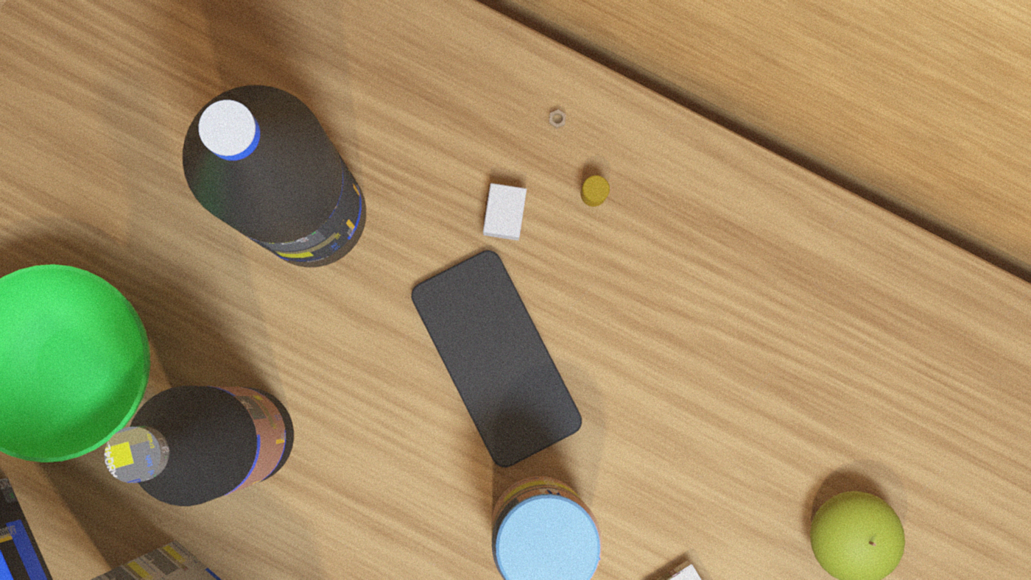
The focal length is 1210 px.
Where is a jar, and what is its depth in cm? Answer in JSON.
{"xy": [544, 533], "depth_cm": 80.2}
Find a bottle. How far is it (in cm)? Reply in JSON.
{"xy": [274, 175], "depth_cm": 70.2}
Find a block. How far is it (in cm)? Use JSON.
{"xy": [504, 211], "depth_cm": 95.0}
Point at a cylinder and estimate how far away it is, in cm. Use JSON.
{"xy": [594, 191], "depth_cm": 94.8}
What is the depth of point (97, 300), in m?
0.94
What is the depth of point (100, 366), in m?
0.95
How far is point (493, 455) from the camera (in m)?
0.95
